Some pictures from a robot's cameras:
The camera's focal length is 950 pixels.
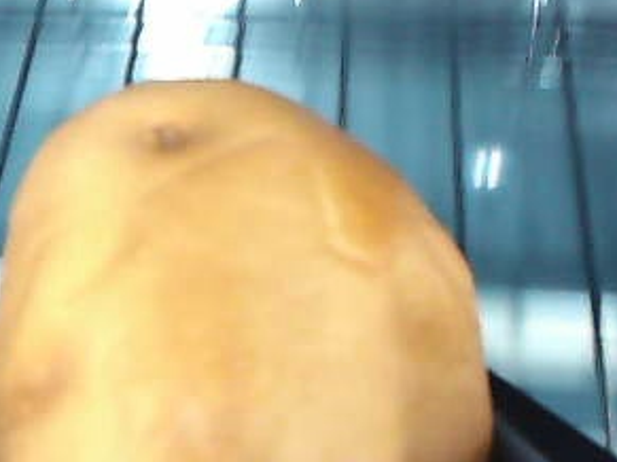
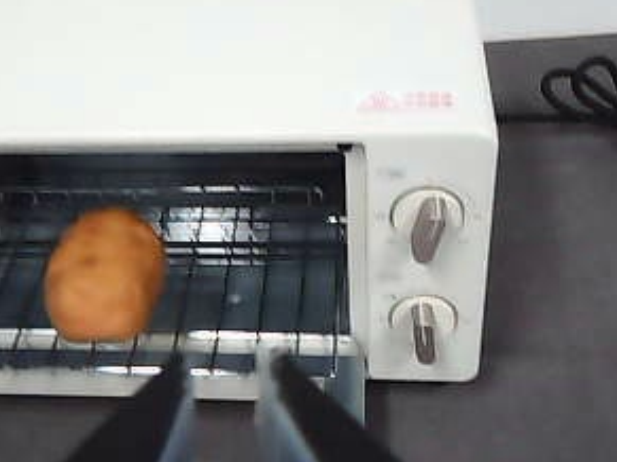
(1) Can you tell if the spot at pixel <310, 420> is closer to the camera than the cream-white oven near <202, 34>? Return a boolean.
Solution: true
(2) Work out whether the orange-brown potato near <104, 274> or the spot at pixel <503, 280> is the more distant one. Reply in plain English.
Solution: Of the pair the orange-brown potato near <104, 274> and the spot at pixel <503, 280>, the one farther out is the spot at pixel <503, 280>.
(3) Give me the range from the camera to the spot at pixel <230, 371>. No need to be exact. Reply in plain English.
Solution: The distance from the camera to the spot at pixel <230, 371> comes out to 582 millimetres.
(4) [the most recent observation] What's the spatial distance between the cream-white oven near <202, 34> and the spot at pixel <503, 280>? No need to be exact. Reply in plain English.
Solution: A straight line from the cream-white oven near <202, 34> to the spot at pixel <503, 280> would be 282 millimetres long.
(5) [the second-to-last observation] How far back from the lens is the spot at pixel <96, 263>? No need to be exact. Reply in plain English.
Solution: The spot at pixel <96, 263> has a depth from the camera of 91 millimetres.
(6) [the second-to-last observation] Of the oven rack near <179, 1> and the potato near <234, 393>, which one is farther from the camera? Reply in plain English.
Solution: As for the potato near <234, 393> and the oven rack near <179, 1>, the farther away is the oven rack.
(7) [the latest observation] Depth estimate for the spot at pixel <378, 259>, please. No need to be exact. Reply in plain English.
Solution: The spot at pixel <378, 259> lies at roughly 517 millimetres from the camera.
